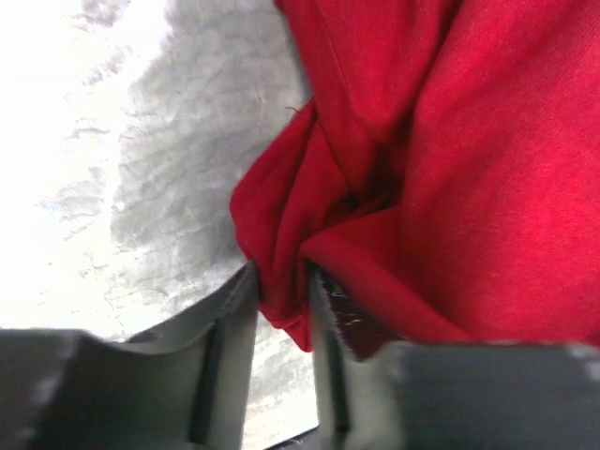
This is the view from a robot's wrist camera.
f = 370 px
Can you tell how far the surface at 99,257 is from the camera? 0.139 meters
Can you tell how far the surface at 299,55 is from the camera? 0.135 meters
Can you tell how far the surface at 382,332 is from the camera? 0.080 meters
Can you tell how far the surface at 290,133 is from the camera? 0.143 meters
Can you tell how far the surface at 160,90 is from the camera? 0.121 meters
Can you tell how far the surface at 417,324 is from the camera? 0.099 meters
